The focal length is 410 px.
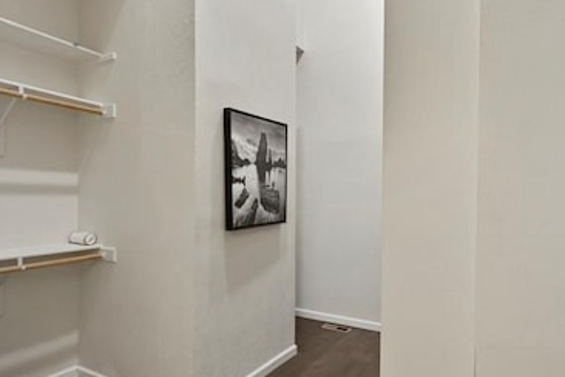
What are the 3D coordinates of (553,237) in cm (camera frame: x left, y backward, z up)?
(-72, -117, -13)

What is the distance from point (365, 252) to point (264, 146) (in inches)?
66.9

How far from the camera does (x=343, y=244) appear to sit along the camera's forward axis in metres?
4.01

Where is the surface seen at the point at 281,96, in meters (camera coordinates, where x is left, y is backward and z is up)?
(0.02, -3.02, 0.68)

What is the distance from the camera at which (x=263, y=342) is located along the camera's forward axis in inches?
109

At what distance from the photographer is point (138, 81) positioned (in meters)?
2.37

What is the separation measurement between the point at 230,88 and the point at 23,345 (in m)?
2.01

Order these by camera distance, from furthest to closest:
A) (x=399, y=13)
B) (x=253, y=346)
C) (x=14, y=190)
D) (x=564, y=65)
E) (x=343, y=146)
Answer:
1. (x=343, y=146)
2. (x=253, y=346)
3. (x=14, y=190)
4. (x=399, y=13)
5. (x=564, y=65)

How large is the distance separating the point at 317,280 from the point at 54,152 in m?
2.70

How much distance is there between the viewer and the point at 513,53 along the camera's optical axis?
1.21 meters

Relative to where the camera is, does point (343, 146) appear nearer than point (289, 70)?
No

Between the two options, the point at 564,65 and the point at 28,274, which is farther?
the point at 28,274

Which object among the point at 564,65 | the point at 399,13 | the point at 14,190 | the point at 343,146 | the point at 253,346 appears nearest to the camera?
the point at 564,65

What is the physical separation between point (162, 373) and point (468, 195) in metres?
1.84

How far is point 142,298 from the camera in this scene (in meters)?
2.34

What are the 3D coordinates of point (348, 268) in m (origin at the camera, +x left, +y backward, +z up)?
(-0.61, -3.98, -0.77)

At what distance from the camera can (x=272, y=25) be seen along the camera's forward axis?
2.91 meters

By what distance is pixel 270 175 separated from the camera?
9.31 ft

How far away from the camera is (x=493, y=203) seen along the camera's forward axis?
48.6 inches

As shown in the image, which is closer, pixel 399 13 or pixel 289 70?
pixel 399 13

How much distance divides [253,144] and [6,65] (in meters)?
1.53

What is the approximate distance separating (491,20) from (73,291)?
2709 millimetres

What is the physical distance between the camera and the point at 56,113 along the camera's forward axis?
2.50 metres
